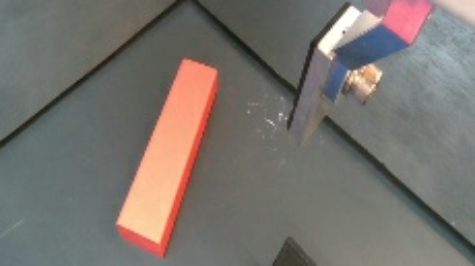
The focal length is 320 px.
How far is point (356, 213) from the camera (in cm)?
29.7
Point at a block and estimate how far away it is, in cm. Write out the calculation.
Pixel: (147, 217)
Opposite edges: (147, 148), (192, 163)
Size in pixels = sqrt((192 - 147)^2 + (163 - 148)^2) = 47 px
Real size: about 4.3 cm
Depth = focal length * real size / size in pixels = 320 * 4.3 / 47 = 29.3 cm
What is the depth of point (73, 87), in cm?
36.4
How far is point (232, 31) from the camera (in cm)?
39.7
